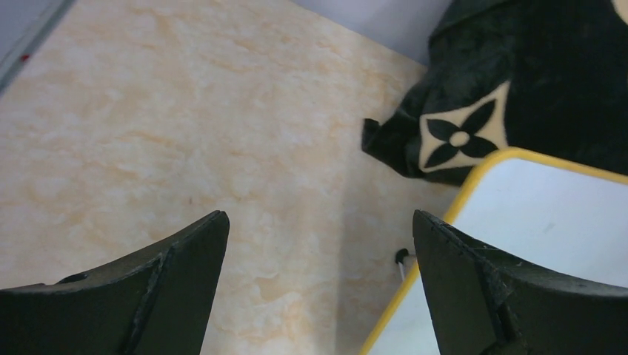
The spot at 523,211: more than 0.56 metres from the lens or not?
nope

The spot at 463,110: more than 0.2 metres from the lens or not?
yep

The spot at 156,68: more than 0.7 metres from the lens or not?
nope

The spot at 278,280: more than 0.2 metres from the lens or not?
yep

The spot at 532,61: more than 0.9 metres from the lens or not?
nope

